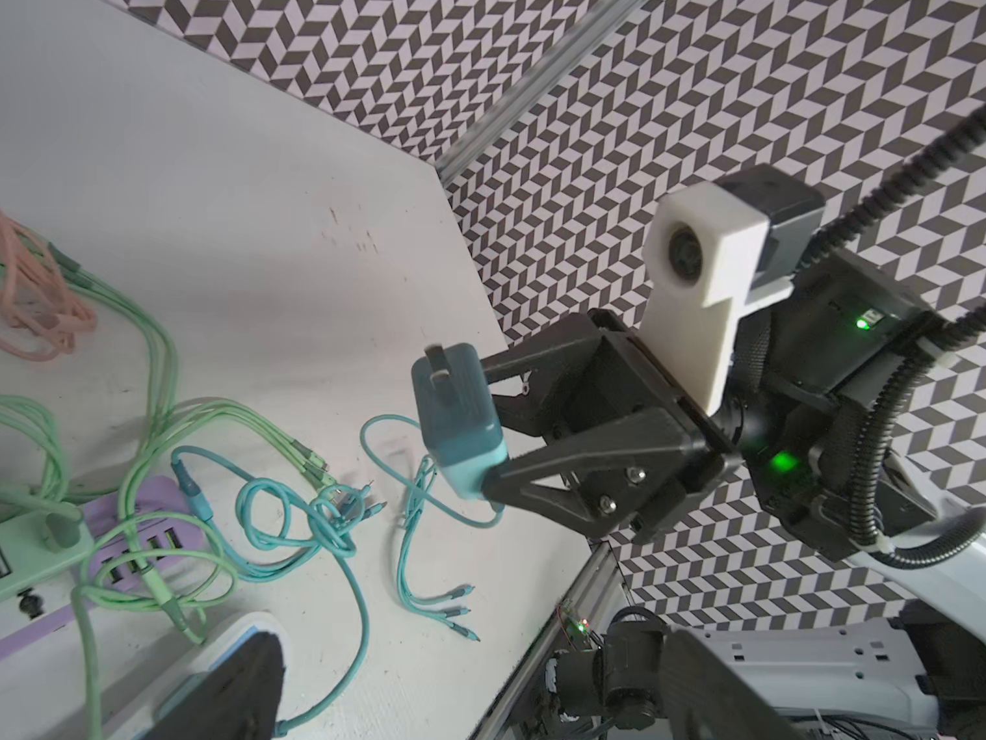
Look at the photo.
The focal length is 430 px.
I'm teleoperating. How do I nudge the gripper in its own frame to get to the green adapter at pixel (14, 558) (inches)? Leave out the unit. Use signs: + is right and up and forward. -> [-7.1, -1.7, 2.9]
